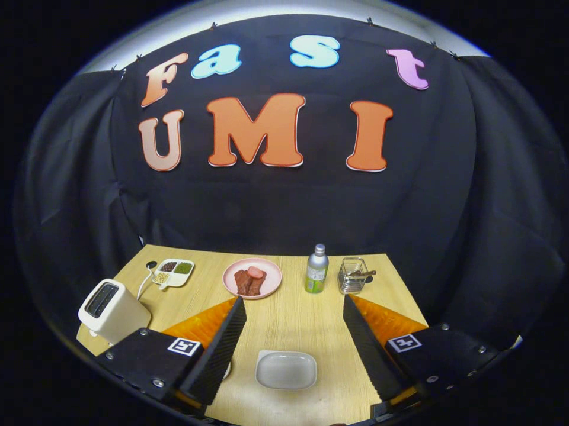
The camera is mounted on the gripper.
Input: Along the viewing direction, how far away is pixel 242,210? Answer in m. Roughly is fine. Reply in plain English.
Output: Pixel 242,210 is at a depth of 0.81 meters.
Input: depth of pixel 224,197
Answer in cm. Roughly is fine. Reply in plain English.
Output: The camera sees pixel 224,197 at a depth of 80 centimeters.
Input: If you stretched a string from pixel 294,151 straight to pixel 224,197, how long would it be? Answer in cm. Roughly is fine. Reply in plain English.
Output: Measured point to point, pixel 294,151 and pixel 224,197 are 36 centimeters apart.
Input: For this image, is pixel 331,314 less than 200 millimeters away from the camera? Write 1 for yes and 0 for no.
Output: 0
